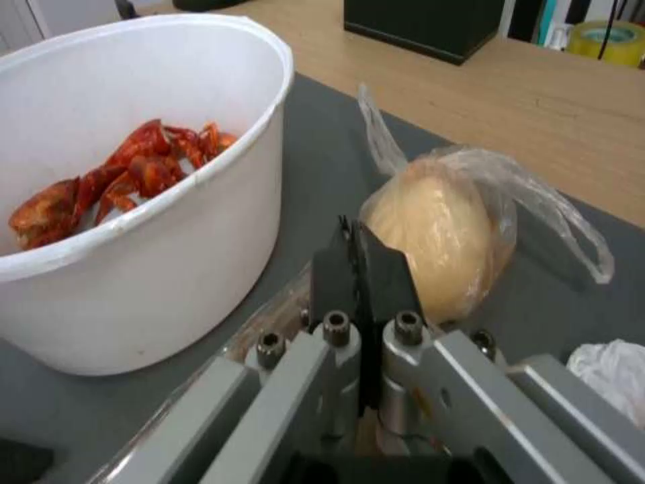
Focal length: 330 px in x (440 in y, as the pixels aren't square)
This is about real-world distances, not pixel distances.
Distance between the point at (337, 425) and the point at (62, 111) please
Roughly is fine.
31 cm
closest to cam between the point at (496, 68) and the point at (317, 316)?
the point at (317, 316)
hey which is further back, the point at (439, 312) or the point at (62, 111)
the point at (62, 111)
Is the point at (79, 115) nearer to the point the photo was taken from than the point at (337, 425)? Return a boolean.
false
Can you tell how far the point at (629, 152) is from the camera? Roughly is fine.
30 cm
